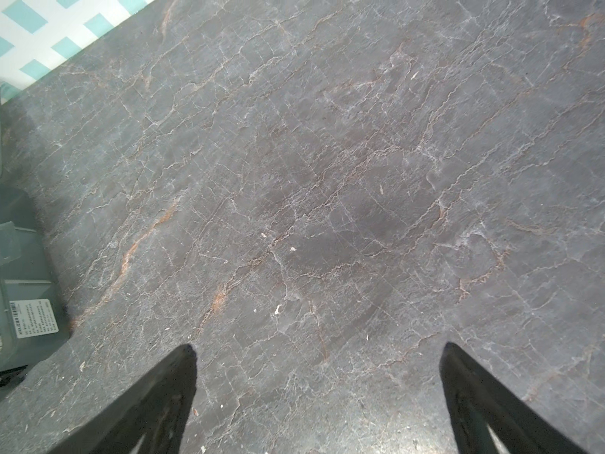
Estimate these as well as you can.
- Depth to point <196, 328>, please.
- Somewhere near 9.0 in.
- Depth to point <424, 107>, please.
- Somewhere near 8.0 in.
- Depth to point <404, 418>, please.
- Somewhere near 6.7 in.
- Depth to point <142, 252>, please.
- Somewhere near 10.3 in.
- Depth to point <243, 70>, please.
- Somewhere near 10.5 in.
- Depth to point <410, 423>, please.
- Somewhere near 6.6 in.
